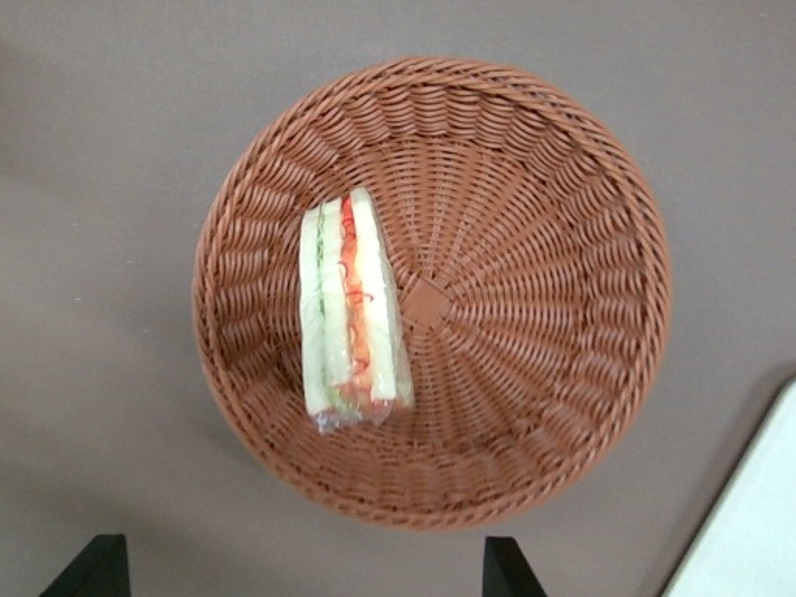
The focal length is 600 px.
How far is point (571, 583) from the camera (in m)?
0.47
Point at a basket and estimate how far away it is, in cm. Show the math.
Pixel: (523, 226)
Edges: (193, 293), (669, 293)
Apparent span = 669 - 193 = 476 px
True span ≈ 28.9 cm
Depth = focal length * true span / apparent span = 600 * 28.9 / 476 = 36.4 cm
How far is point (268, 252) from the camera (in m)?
0.41
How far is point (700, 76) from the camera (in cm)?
38.8
